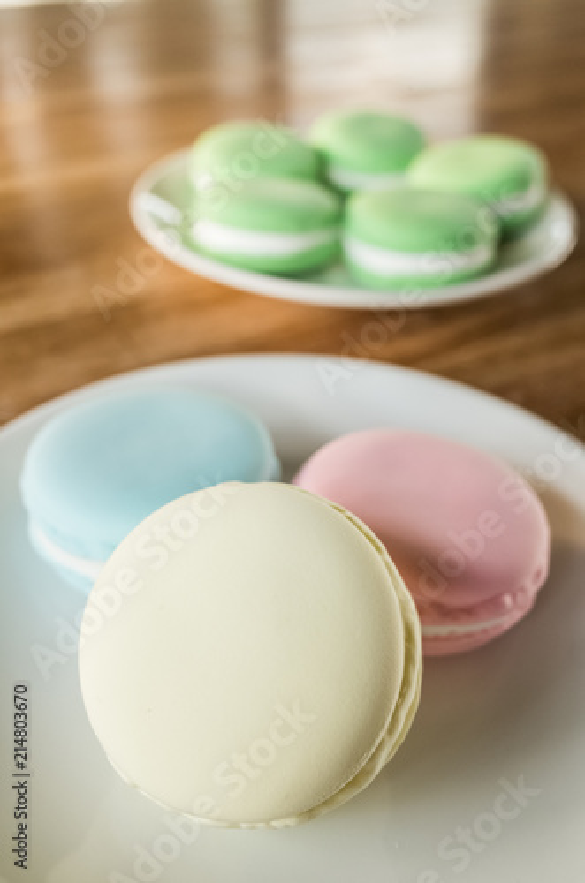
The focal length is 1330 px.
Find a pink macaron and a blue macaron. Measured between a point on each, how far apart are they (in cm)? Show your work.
Pink macaron: pixel (442, 527), depth ~ 23.2 cm
Blue macaron: pixel (131, 468), depth ~ 24.0 cm
Offset in the image plane ~ 5.6 cm
Depth offset = 24.0 - 23.2 = 0.8 cm
Distance = sqrt(offset in the image plane**2 + depth offset**2) = sqrt(5.6**2 + 0.8**2) = 5.7 cm
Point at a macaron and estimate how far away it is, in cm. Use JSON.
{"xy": [250, 656], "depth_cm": 20.0}
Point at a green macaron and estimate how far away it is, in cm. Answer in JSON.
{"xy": [417, 239], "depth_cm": 32.0}
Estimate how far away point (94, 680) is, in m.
0.21
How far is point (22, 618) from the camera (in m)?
0.23
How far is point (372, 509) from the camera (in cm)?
23.5
